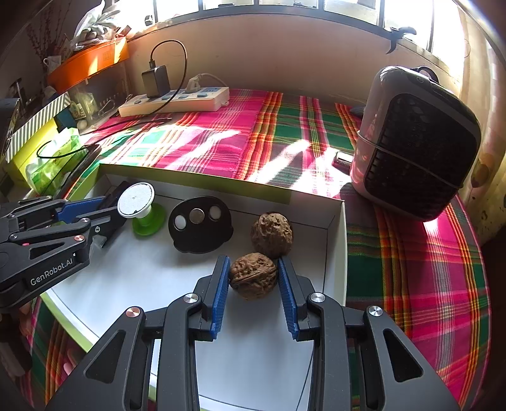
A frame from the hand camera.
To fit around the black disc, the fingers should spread 4.7 cm.
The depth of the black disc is 13.0 cm.
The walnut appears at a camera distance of 10.5 cm.
